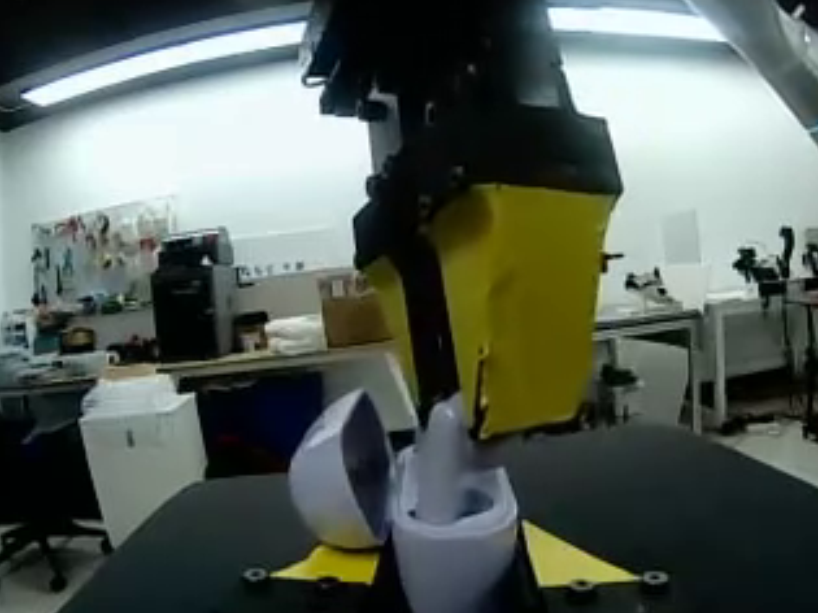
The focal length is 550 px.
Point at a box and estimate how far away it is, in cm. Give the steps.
Location: (354, 318)
Opposite edges: (348, 274), (359, 343)
Apparent size = sqrt((359 - 348)^2 + (343 - 274)^2) = 70 px
Physical size: about 31.9 cm
Depth = focal length * physical size / apparent size = 550 * 31.9 / 70 = 250.6 cm
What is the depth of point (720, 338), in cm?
279.8
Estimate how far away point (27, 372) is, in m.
2.319
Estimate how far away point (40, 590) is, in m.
1.493
